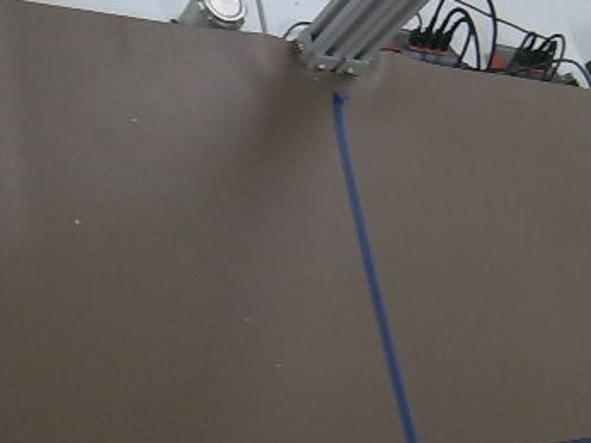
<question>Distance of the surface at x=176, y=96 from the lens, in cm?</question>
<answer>about 58.3 cm</answer>
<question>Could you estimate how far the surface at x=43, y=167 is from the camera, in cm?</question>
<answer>about 53.1 cm</answer>
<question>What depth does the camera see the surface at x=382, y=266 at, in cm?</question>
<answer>about 57.6 cm</answer>
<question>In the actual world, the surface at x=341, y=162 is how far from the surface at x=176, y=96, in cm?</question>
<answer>about 13.2 cm</answer>
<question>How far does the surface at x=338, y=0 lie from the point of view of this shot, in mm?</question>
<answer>about 600 mm</answer>
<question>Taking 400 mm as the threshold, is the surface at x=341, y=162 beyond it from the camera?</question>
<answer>yep</answer>
